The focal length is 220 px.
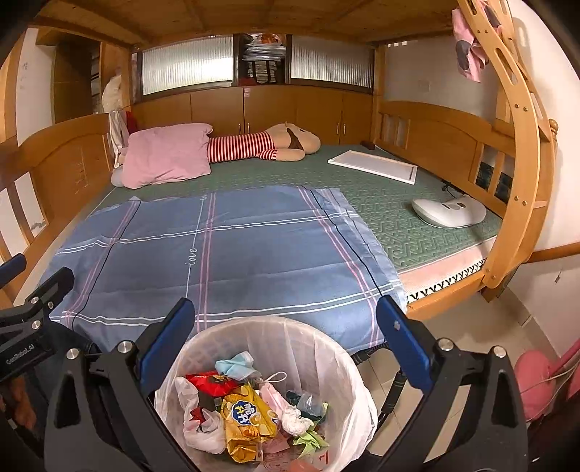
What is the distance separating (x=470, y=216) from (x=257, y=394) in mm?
891

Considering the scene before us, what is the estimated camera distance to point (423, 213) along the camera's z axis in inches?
25.37

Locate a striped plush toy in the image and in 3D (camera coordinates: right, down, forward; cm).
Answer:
(253, 145), at (-19.4, -52.5, 122.2)

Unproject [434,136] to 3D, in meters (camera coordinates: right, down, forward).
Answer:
(0.900, -0.606, 1.043)

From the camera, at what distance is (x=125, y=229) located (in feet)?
2.04

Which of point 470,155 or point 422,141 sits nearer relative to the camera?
point 470,155

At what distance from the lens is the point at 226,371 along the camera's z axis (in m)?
0.29

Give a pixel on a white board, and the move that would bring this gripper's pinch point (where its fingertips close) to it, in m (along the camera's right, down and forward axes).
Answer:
(373, 165), offset (0.509, -0.451, 1.070)

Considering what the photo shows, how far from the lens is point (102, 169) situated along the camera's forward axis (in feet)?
2.90

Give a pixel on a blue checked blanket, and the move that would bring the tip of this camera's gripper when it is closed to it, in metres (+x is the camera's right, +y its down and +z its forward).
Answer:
[217,247], offset (-0.180, -0.007, 0.426)

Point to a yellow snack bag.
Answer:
(242, 410)

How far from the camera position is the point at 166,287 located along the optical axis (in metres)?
0.43

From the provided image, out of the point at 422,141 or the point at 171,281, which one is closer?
the point at 171,281

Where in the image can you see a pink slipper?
[536,380]

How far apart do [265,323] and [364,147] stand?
5.501 feet

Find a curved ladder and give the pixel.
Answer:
(521, 163)

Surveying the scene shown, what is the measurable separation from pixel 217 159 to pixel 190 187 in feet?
1.14

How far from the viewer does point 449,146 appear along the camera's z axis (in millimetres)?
949

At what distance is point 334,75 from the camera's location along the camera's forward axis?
4.610 ft

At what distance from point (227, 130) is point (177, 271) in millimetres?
1309

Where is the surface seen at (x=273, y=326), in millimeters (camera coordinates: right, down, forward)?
(-21, 137, 321)

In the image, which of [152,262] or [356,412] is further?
[152,262]

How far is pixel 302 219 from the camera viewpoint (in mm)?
668
